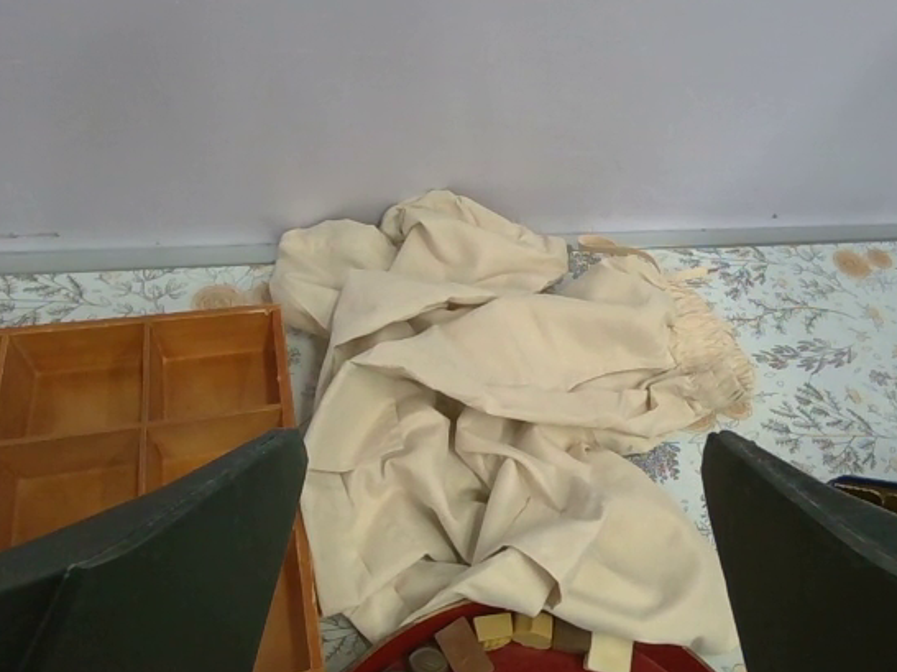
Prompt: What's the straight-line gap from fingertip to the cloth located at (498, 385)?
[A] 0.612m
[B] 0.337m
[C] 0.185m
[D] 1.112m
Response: B

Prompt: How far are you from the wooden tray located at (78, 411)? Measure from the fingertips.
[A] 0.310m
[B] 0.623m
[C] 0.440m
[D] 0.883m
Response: C

